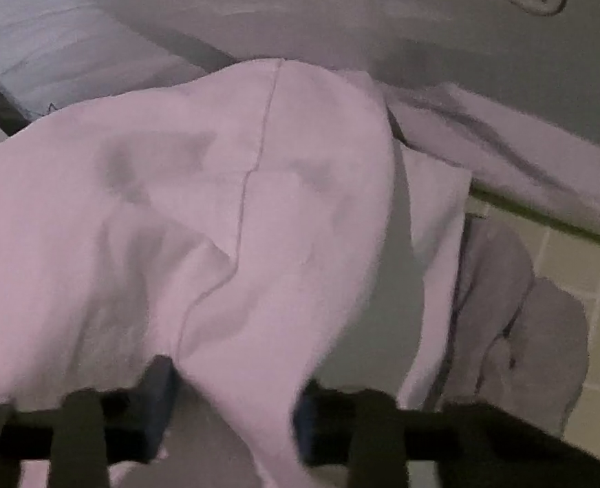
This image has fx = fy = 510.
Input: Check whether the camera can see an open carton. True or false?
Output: False.
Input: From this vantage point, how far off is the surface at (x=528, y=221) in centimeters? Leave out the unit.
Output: 26.1
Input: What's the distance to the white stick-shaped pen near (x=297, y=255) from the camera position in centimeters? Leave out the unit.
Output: No white stick-shaped pen visible.
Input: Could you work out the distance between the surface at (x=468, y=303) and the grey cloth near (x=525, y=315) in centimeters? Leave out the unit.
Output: 2.6
